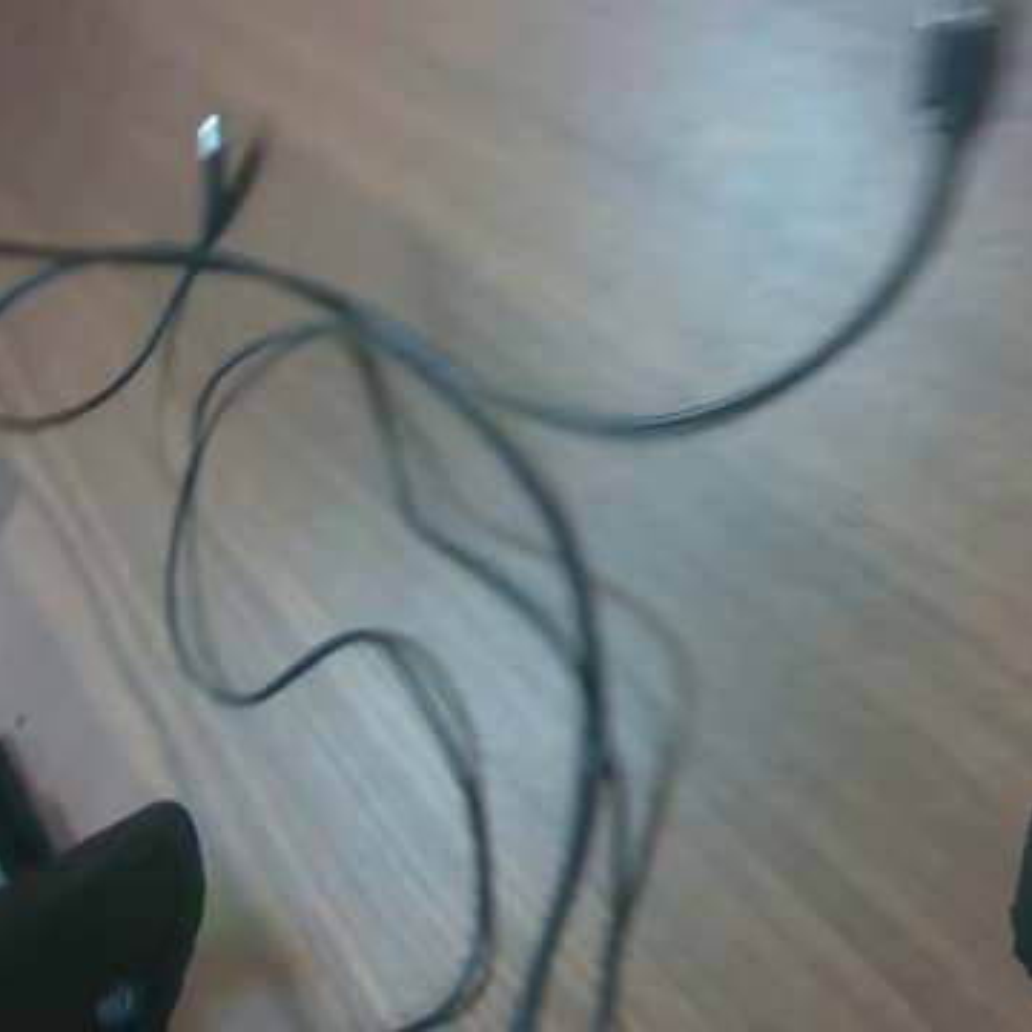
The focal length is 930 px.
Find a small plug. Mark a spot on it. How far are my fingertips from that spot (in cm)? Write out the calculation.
Where the fingertips would meet: at (622, 855), depth ≈ 9.5 cm
Small plug: at (950, 101), depth ≈ 21.6 cm
Ahead = object depth − fingertip depth = 21.6 − 9.5 = 12.1 cm
Right of the fingertips ≈ 7.6 cm
Down from the fingertips ≈ -13.1 cm
Straight-line distance = √(ahead² + right² + down²) = √(12.1² + 7.6² + (-13.1)²) = 19.4 cm
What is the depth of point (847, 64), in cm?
23.1
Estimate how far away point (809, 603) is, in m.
0.23
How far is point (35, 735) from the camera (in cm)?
46.6
